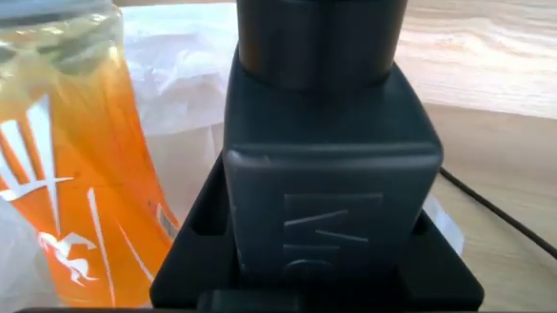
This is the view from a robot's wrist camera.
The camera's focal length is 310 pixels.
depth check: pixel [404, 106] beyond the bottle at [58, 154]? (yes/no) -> No.
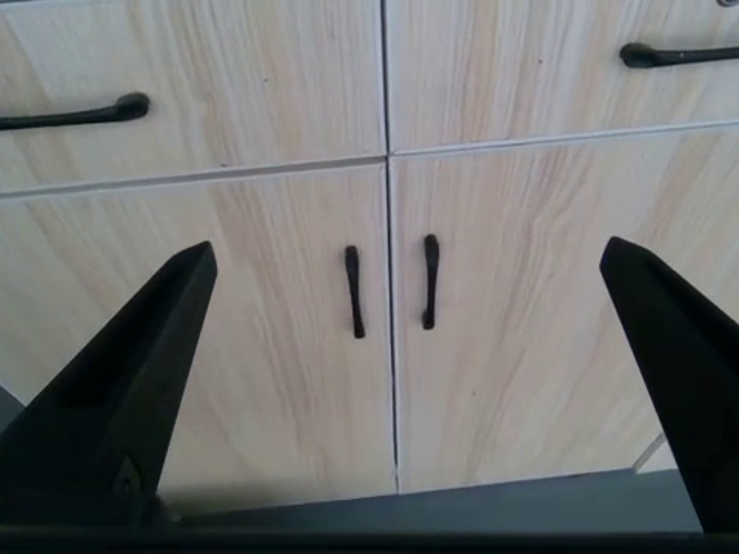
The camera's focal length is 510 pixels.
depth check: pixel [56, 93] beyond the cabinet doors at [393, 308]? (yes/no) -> No.
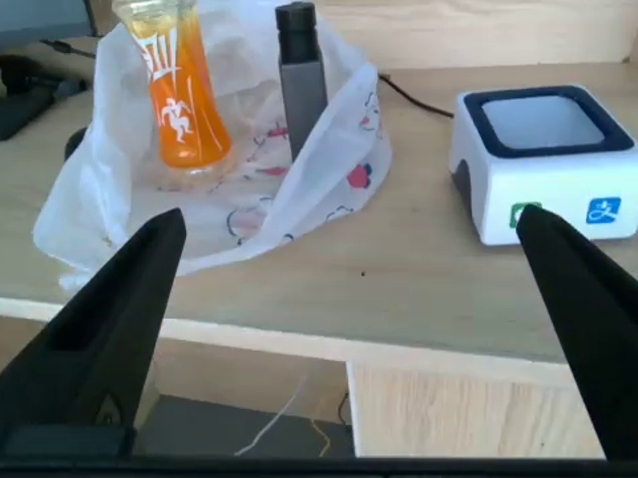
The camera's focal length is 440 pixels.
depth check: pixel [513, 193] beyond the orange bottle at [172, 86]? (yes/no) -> No.
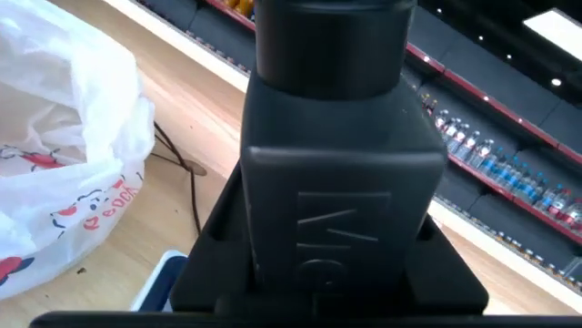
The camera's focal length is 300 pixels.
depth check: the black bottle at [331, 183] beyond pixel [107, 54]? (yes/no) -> No.
